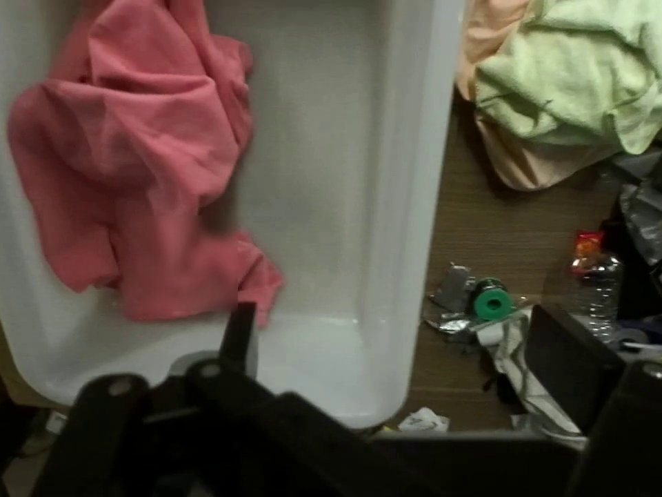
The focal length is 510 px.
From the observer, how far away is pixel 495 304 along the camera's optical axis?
70.6 centimetres

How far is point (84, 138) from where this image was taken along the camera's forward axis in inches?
11.81

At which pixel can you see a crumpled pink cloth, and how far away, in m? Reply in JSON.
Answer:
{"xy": [159, 137], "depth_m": 0.274}

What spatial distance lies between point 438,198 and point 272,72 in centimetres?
37.0

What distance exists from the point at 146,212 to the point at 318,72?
6.00 inches

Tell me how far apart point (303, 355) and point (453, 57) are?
243 millimetres

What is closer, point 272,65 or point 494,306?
point 272,65

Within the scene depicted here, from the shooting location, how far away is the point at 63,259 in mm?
338

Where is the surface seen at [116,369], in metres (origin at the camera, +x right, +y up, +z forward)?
(-0.162, -0.091, 0.372)

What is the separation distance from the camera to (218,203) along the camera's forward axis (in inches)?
15.00

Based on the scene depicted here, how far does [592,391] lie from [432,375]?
2.243ft

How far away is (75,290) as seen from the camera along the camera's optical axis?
1.150 ft

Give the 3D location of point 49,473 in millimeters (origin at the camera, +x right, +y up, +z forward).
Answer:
(-47, -37, 81)

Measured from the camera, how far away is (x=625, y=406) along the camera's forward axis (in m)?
0.10

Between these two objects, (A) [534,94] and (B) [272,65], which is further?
(A) [534,94]

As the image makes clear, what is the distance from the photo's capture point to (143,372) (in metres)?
0.37

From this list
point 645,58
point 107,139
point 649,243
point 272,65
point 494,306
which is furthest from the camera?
point 494,306

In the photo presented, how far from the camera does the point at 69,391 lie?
351 millimetres
